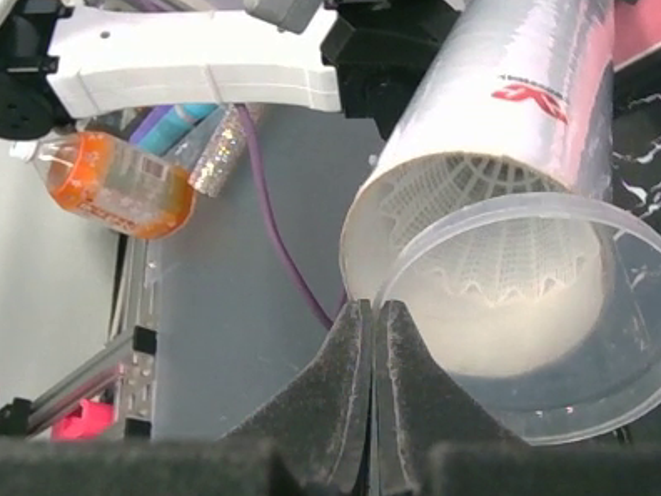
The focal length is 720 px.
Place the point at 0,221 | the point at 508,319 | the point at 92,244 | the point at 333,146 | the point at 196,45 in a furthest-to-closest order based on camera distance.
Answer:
1. the point at 92,244
2. the point at 0,221
3. the point at 333,146
4. the point at 196,45
5. the point at 508,319

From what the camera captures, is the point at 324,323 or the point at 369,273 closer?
the point at 369,273

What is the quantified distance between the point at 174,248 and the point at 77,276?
6.370ft

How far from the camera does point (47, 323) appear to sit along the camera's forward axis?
2.54 meters

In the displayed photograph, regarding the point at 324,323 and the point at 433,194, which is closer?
the point at 433,194

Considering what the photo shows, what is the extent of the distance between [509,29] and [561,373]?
0.12 m

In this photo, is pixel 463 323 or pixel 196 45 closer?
pixel 463 323

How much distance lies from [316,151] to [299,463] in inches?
26.44

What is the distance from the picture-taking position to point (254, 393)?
2.198 feet

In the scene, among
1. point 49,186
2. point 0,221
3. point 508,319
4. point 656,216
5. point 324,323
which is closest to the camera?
point 508,319

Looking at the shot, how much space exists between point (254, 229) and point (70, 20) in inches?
12.48

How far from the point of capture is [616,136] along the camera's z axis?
1.517 feet

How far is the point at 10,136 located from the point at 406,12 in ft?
1.03

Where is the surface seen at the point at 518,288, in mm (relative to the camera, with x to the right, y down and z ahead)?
(45, 9, 168)

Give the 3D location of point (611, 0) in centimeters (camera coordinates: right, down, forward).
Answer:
(12.4, -10.9, 30.5)

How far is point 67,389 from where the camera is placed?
36.46 inches

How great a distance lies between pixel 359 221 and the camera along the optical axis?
17.6cm

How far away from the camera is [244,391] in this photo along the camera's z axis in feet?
2.24

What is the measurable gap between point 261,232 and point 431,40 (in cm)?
44.8

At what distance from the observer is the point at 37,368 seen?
2.46 meters

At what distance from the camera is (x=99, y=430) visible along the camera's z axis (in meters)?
0.87

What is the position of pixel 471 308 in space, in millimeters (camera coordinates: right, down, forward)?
(34, 14, 170)

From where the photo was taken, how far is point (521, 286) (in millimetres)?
168
